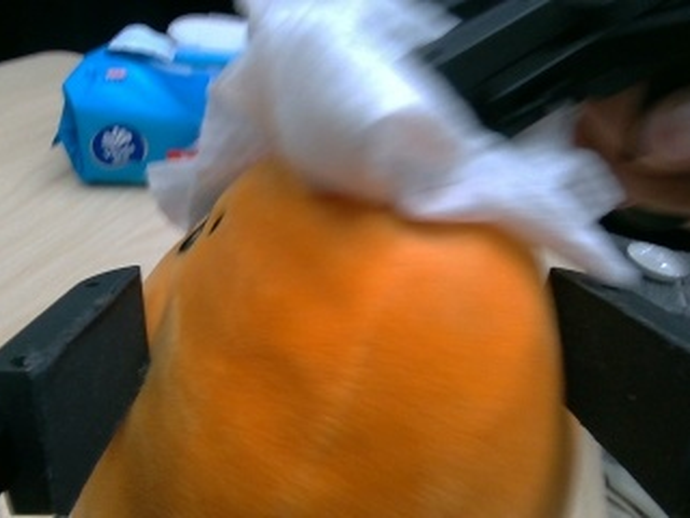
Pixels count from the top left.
From this vantage point, how far off is the fruit located at [328, 378]? No need to be exact.
Answer: 7 cm
From this vantage point, how far off is point [296, 484]? No need to be exact.
Answer: 7 cm
From this vantage point, how far off is point [497, 488]? No need to be exact.
Answer: 7 cm
From this vantage point, how far off is point [192, 59]? No need to be exact.
Answer: 32 cm
From this vantage point, how far off is point [479, 264]? No need to be exact.
Answer: 9 cm
From this vantage point, how far off is point [494, 385]? No need to be exact.
Answer: 7 cm
depth from camera for point [80, 298]
No need to be exact.
Answer: 7 cm
How far from point [192, 59] is the fruit located at [328, 378]? No need to be exact.
Answer: 32 cm
